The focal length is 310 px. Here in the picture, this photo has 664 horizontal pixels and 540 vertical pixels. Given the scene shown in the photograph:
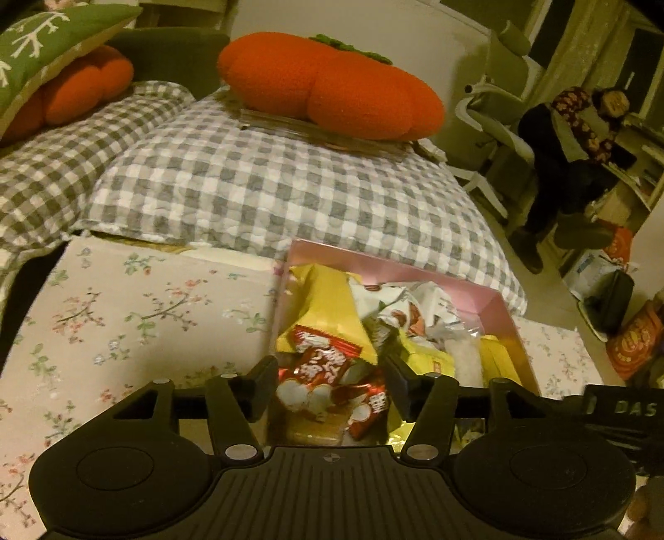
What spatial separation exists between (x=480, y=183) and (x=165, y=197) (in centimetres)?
172.8

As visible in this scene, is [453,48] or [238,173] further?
[453,48]

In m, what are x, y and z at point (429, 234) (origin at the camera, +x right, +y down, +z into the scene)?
(0.111, -0.061, 0.341)

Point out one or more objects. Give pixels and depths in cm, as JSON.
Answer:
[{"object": "grey checked cushion", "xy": [270, 187], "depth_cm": 29.5}, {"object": "floral cloth", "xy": [145, 312], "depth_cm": 22.3}, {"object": "seated person", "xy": [573, 146], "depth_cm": 102.5}, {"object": "orange pumpkin pillow", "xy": [332, 83], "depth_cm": 30.7}, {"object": "white chair", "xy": [494, 121], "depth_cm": 127.6}, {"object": "large yellow packet", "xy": [328, 308], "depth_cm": 22.8}]

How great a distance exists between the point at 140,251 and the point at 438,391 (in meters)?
0.284

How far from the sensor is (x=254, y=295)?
0.906 ft

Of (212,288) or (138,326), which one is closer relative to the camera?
(138,326)

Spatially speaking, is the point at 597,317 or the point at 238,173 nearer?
the point at 238,173

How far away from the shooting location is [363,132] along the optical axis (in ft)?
1.174

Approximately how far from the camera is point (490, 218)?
1.546 metres

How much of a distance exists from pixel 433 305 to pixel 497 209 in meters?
1.594

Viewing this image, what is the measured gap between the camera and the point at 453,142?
1.853 metres

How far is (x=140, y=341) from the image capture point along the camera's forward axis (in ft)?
0.675

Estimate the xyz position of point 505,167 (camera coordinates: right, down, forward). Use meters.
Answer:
(1.130, -0.786, 1.696)

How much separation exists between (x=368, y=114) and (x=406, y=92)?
78 mm

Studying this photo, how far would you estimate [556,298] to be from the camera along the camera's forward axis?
121.5 centimetres

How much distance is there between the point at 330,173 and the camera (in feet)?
1.097

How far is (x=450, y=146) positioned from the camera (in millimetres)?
1874
